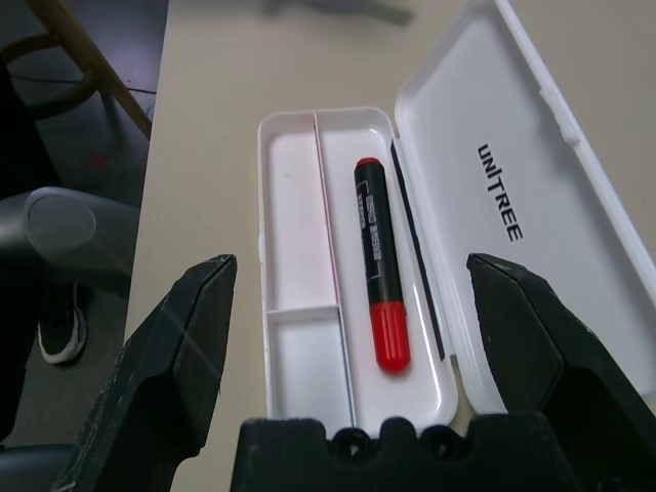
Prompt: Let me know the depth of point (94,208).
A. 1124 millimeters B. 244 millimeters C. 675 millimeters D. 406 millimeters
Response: D.

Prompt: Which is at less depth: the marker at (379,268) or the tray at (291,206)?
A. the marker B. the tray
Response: A.

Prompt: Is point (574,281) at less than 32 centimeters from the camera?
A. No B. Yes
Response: B.

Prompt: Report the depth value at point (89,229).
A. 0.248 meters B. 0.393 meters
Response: B.

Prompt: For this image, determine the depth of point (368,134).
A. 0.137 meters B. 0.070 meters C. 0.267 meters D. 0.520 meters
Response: C.

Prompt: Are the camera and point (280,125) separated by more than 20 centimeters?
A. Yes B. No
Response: A.

